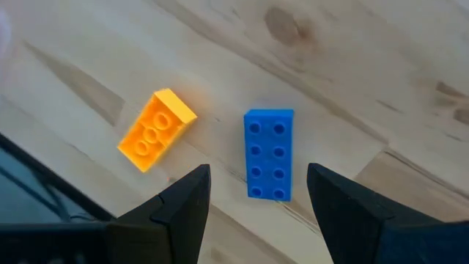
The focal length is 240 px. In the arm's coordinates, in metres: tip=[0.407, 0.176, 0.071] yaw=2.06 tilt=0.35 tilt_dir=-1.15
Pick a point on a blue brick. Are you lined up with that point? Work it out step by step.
Blue brick: pixel (267, 153)
Going straight down, the gripper lands at: (281, 137)
Offset right in the image ~ -0.008 m
Offset up in the image ~ -0.013 m
Image right, in the arm's axes = (cos(yaw), sin(yaw)) = (cos(2.06), sin(2.06)) = (-0.470, 0.883)
Image up, in the arm's axes = (-sin(yaw), cos(yaw)) = (-0.883, -0.470)
Move = offset right * image right + offset up * image up = -0.008 * (-0.470, 0.883) + (-0.013) * (-0.883, -0.470) = (0.015, -0.001) m
Target = tip + move = (0.407, 0.176) + (0.015, -0.001) = (0.422, 0.175) m
Distance to move = sqrt(0.015**2 + (-0.001)**2) = 0.015 m
Lined up (within 0.02 m)? 0.015 < 0.02, so yes
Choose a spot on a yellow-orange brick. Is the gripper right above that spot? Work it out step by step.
Yellow-orange brick: pixel (156, 130)
Going straight down, the gripper lands at: (281, 137)
Offset right in the image ~ -0.091 m
Offset up in the image ~ -0.003 m
Image right, in the arm's axes = (cos(yaw), sin(yaw)) = (cos(2.06), sin(2.06)) = (-0.470, 0.883)
Image up, in the arm's axes = (-sin(yaw), cos(yaw)) = (-0.883, -0.470)
Move = offset right * image right + offset up * image up = -0.091 * (-0.470, 0.883) + (-0.003) * (-0.883, -0.470) = (0.045, -0.079) m
Target = tip + move = (0.407, 0.176) + (0.045, -0.079) = (0.452, 0.097) m
Distance to move = sqrt(0.045**2 + (-0.079)**2) = 0.091 m
Lined up (within 0.02 m)? 0.091 >= 0.02, so no
